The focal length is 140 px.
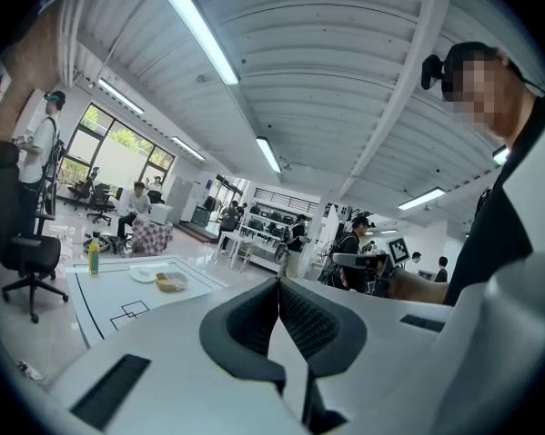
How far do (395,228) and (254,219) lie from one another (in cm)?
518.0

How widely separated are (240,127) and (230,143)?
34.28 inches

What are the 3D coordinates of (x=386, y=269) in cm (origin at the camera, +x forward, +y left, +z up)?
(22.9, -23.7, -11.2)

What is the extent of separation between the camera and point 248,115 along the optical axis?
1.957 metres

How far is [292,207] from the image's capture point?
5395mm

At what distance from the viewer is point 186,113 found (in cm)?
235.6

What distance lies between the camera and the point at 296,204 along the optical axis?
5.382 metres

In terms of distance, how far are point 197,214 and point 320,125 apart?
19.081 ft

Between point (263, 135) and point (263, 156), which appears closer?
point (263, 135)

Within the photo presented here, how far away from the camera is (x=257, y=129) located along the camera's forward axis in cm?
233.9

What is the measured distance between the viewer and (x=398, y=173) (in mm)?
2097

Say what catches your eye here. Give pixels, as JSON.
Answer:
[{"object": "ceiling strip lights", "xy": [199, 32]}]

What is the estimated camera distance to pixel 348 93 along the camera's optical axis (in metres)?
1.170

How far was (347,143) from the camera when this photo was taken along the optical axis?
2.044 metres

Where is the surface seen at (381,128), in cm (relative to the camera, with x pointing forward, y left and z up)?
(123.7, -135.4, 110.5)

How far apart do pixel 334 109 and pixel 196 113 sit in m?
2.725

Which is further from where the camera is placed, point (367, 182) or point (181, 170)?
point (181, 170)

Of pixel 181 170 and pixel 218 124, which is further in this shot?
pixel 181 170
